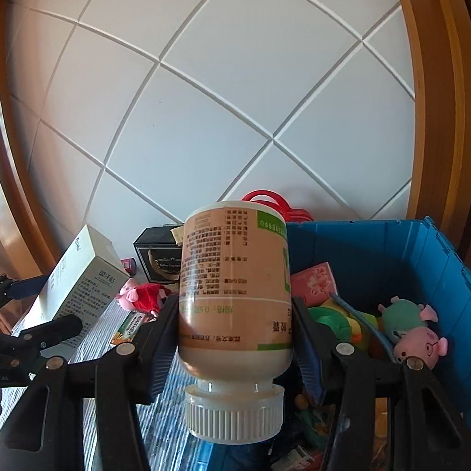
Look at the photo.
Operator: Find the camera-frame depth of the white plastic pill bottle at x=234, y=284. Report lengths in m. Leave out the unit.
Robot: 0.092
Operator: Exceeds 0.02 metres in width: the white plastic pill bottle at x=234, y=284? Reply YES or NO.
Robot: YES
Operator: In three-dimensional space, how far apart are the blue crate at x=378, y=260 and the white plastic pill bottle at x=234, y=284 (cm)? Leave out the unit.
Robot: 55.2
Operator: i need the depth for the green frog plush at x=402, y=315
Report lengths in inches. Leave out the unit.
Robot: 15.3
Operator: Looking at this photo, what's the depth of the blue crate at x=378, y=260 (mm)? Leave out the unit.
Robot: 520
